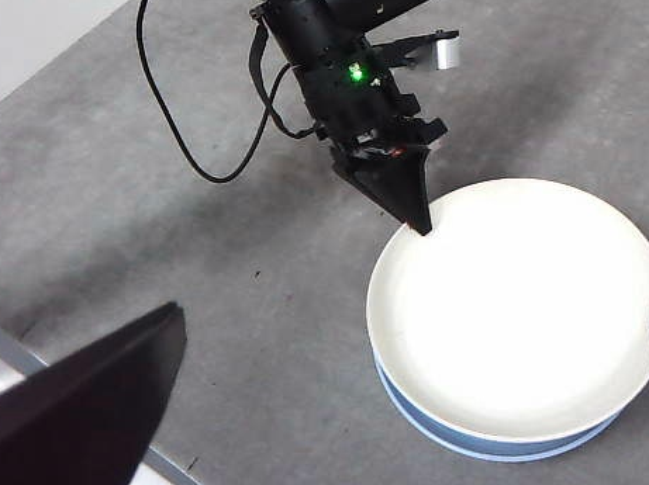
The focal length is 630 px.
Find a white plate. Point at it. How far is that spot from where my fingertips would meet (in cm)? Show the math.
Where the fingertips would meet: at (423, 321), depth ≈ 12.3 cm
White plate: at (508, 318), depth ≈ 45.2 cm
Ahead = object depth - fingertip depth = 45.2 - 12.3 = 32.9 cm
Right of the fingertips ≈ 6.4 cm
Down from the fingertips ≈ 7.7 cm
Total distance = sqrt(ahead^2 + right^2 + down^2) = sqrt(32.9^2 + 6.4^2 + 7.7^2) = 34.4 cm
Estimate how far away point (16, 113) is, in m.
0.763
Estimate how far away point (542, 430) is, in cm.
39.2
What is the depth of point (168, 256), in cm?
58.3
